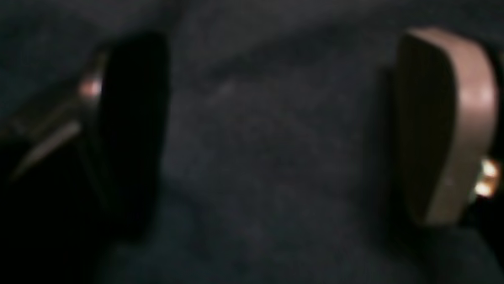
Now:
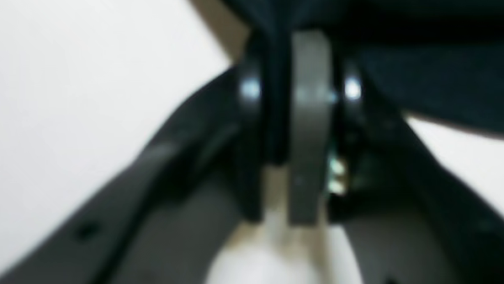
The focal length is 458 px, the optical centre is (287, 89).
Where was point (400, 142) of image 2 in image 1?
on the gripper
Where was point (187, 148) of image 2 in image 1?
on the gripper
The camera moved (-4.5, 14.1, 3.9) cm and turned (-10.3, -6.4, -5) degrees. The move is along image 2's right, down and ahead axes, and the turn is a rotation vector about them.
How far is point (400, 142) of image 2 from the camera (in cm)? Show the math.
In image 1: it moves with the camera, so can't triangulate
Estimated depth ≈ 8.3 cm
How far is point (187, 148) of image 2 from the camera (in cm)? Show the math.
In image 1: it moves with the camera, so can't triangulate
Estimated depth ≈ 8.0 cm
